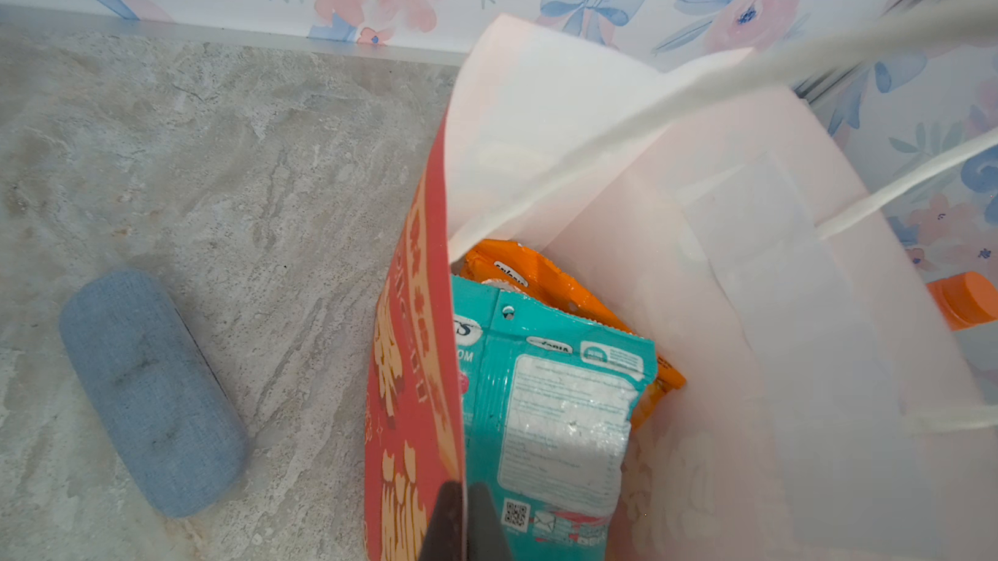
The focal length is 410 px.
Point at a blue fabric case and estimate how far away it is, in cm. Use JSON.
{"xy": [154, 391], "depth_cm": 25.3}
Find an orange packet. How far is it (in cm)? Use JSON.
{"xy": [502, 261], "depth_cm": 24.2}
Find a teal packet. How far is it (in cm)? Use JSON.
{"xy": [559, 373], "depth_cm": 18.3}
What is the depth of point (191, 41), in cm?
40.4
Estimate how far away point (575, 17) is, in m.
0.527
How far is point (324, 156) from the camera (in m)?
0.395
